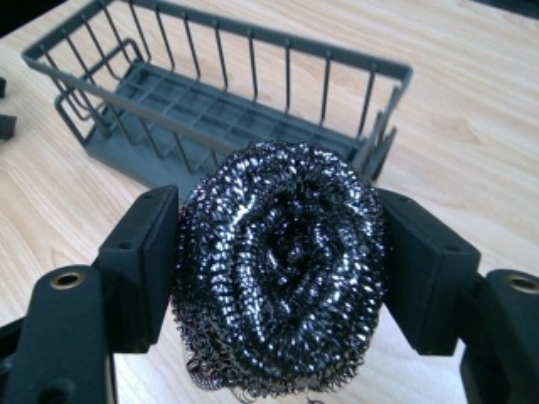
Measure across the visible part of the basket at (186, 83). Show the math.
Real size: about 24.0 cm
Edge pixels: (24, 58), (386, 153)
Size in the image = sqrt((386 - 24)^2 + (153 - 58)^2) = 374 px
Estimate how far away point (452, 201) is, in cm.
25.9
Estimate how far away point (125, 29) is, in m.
0.428
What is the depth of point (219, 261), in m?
0.080
